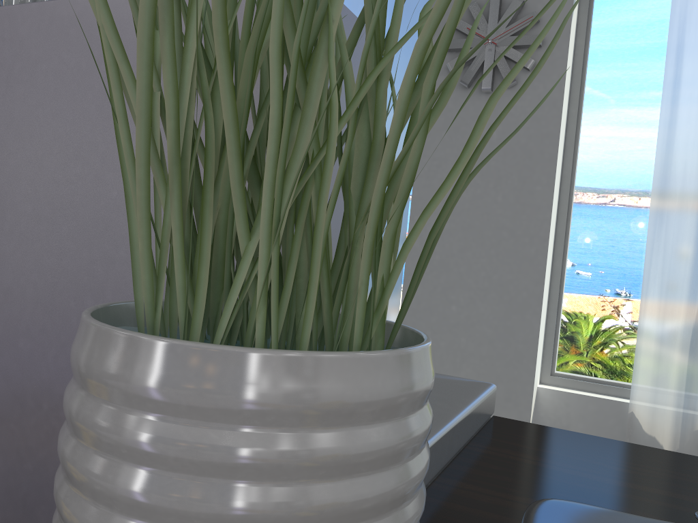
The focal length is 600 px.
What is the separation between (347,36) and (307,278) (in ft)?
0.79

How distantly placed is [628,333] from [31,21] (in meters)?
3.22

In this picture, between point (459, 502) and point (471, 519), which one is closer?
point (471, 519)

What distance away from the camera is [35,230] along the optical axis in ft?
1.51

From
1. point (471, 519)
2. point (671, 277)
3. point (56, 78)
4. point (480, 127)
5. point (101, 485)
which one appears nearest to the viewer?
point (101, 485)

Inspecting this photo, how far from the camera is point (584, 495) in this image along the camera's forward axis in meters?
0.76

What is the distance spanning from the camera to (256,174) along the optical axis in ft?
0.93

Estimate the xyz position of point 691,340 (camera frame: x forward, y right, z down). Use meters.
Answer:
(2.82, 1.60, 0.37)

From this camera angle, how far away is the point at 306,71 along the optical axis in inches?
9.0

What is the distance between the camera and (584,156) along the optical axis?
325 cm

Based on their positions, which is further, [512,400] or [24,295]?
[512,400]

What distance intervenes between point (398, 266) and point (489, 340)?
3.05 meters

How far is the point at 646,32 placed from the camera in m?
3.14

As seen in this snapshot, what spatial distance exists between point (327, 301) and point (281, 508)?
0.07 metres

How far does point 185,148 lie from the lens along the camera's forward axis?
0.71 ft

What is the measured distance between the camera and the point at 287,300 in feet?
0.70

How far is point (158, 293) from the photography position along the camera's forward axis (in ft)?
0.73

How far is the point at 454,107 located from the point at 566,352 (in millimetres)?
1454

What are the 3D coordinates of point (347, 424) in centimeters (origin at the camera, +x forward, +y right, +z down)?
(20, 0, 5)

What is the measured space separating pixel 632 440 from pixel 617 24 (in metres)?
2.15

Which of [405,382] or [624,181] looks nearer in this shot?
[405,382]

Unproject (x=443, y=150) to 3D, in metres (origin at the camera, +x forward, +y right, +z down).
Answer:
(3.29, 0.51, -0.61)

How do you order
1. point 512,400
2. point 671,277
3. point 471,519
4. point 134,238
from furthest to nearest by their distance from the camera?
1. point 512,400
2. point 671,277
3. point 471,519
4. point 134,238
